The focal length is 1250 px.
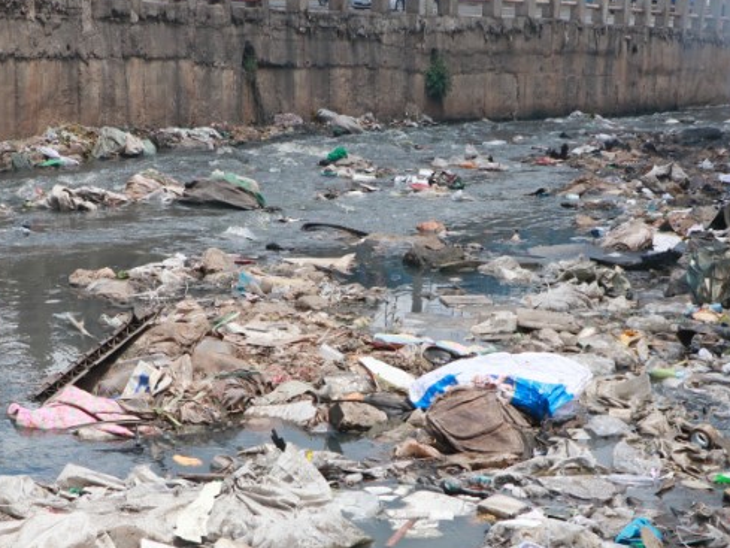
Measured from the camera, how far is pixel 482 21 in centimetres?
2421

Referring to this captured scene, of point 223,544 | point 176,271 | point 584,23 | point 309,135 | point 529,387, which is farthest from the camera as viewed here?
point 584,23

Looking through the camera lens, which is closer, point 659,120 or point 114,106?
point 114,106

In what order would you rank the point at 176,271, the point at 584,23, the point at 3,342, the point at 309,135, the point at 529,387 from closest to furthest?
1. the point at 529,387
2. the point at 3,342
3. the point at 176,271
4. the point at 309,135
5. the point at 584,23

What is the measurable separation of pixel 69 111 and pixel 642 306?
9068 millimetres

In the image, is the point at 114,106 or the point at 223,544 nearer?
the point at 223,544

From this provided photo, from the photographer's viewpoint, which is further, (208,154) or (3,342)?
(208,154)

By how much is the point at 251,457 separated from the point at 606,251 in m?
5.35

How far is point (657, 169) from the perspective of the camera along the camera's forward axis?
572 inches

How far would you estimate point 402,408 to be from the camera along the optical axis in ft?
18.4

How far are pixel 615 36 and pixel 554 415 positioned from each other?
80.4 feet

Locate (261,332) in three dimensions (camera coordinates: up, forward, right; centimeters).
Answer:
(-30, 645, -53)

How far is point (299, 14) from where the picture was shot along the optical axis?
19.5m

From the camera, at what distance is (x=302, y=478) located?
4.45 meters

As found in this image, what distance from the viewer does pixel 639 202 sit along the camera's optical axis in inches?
493

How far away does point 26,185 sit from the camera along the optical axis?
12.0 meters

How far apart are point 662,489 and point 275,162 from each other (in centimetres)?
1107

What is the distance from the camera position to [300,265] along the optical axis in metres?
8.51

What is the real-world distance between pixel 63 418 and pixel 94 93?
10632mm

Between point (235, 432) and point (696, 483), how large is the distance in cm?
192

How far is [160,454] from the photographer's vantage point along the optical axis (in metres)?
5.03

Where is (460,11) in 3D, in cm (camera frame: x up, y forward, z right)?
(512, 2482, 186)

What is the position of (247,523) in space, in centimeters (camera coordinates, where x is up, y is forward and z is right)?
(-81, 403, -38)
